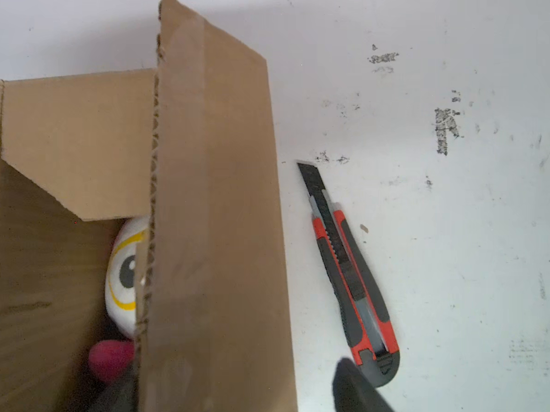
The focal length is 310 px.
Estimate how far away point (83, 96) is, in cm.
14.4
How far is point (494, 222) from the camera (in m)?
0.29
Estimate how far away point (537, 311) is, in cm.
27.8
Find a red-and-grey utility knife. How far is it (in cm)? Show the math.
Pixel: (368, 327)
Edge pixels: (329, 277), (366, 266)
Span in the image = √((366 - 329)² + (277 - 266)²) = 39 px
Actual span ≈ 3.5 cm
Distance from the camera = focal length · actual span / span in the image = 310 · 3.5 / 39 = 27.8 cm
